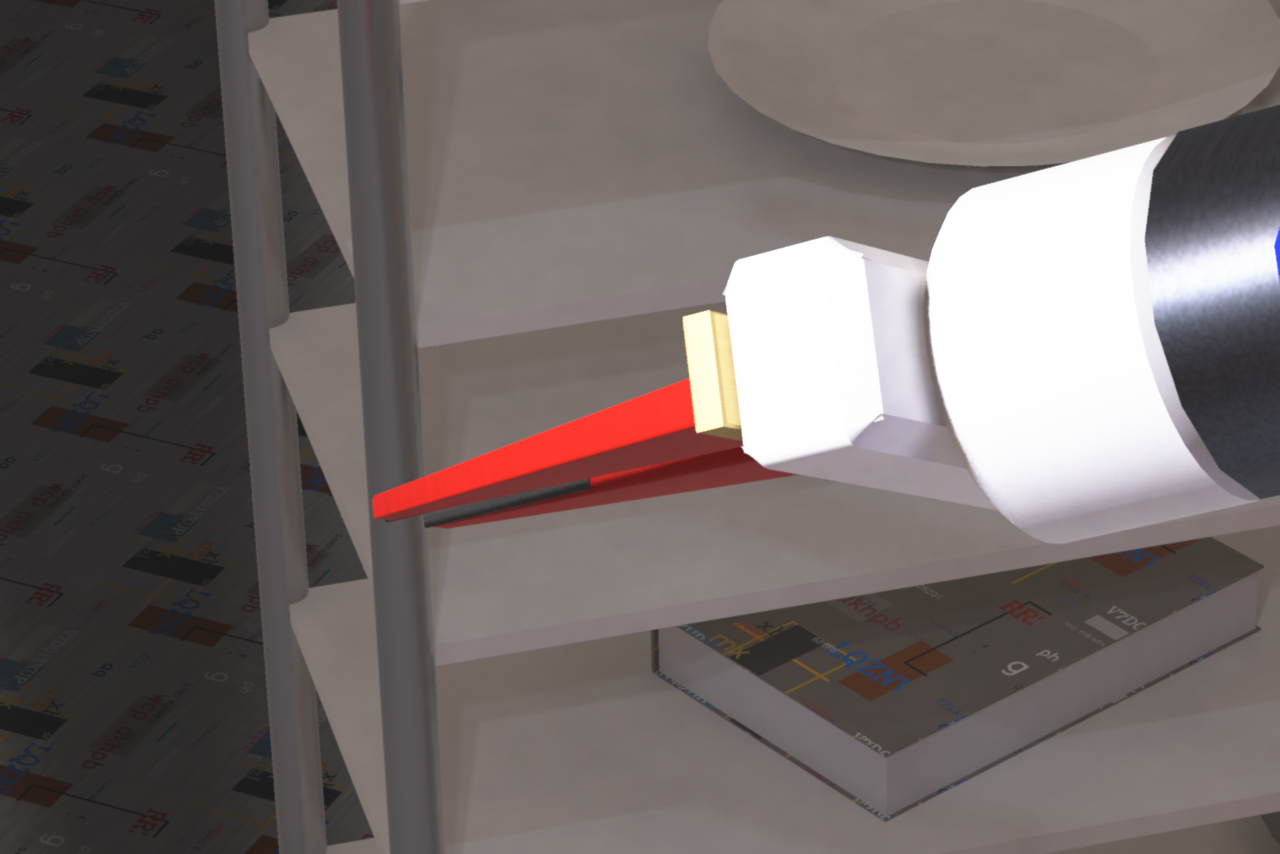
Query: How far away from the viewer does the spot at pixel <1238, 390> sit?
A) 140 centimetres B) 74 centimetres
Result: B
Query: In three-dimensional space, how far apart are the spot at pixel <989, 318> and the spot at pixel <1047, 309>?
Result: 1 centimetre
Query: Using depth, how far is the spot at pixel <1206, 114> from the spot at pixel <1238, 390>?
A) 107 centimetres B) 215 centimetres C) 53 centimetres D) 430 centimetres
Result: A
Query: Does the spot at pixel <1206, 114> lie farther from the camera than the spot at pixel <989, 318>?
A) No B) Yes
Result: B
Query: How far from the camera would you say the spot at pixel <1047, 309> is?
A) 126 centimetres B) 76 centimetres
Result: B
